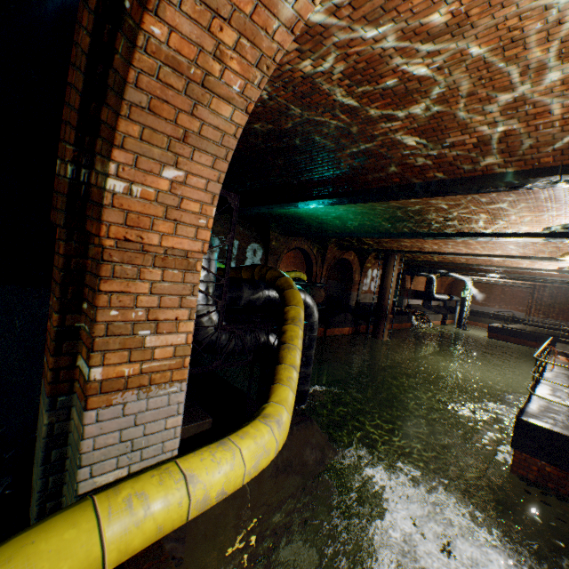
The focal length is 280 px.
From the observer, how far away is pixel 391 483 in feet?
36.6

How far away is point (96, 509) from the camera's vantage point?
164 centimetres

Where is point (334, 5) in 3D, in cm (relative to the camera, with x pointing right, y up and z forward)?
(41, 225, 230)

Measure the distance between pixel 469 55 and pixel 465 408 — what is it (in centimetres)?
2299

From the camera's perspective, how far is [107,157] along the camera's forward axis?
1653mm

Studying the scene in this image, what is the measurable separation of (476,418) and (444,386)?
588 cm

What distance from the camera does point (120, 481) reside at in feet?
6.21

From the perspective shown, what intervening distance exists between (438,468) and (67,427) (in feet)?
49.6

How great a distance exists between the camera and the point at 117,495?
1.74 metres

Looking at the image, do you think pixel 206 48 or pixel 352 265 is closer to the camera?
pixel 206 48

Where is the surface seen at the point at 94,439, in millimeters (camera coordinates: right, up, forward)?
(-1220, -997, 1828)

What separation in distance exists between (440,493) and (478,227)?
984 centimetres

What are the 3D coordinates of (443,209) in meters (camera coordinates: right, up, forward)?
(4.48, 2.12, 8.04)

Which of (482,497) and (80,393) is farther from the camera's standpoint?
(482,497)

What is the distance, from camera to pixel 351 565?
2799mm

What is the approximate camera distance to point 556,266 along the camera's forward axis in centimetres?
1448

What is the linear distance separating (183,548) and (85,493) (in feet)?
3.27

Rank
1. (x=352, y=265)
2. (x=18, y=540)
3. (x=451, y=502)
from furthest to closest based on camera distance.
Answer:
1. (x=352, y=265)
2. (x=451, y=502)
3. (x=18, y=540)

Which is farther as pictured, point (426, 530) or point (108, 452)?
point (426, 530)

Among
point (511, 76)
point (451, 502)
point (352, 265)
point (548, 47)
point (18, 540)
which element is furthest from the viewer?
point (352, 265)

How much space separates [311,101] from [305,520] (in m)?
5.01

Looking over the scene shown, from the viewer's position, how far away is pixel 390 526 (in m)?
9.08

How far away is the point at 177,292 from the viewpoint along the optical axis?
207cm
